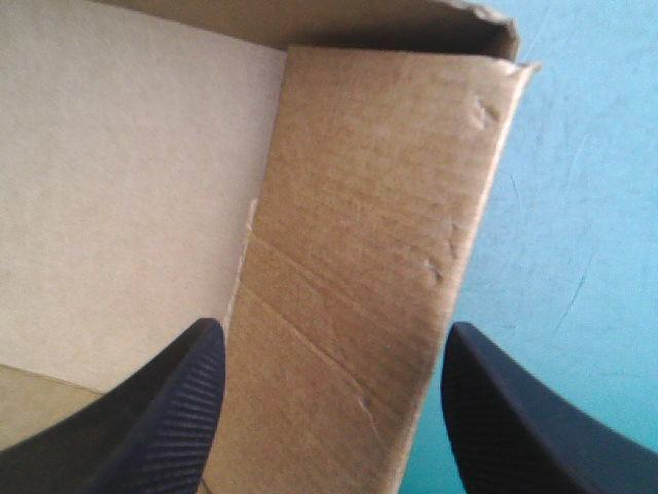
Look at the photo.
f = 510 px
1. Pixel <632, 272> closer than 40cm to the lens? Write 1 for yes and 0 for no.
1
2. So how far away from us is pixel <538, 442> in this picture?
7cm
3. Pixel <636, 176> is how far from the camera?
22cm
